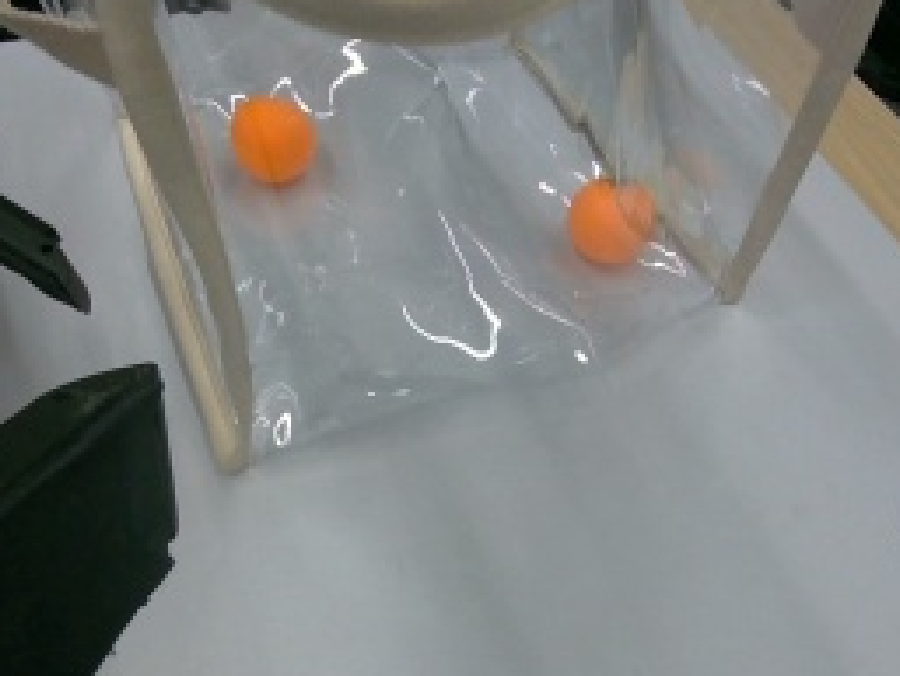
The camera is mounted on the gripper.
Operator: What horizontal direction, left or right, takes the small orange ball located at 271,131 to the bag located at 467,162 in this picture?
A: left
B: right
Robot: B
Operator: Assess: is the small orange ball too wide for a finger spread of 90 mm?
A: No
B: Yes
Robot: A
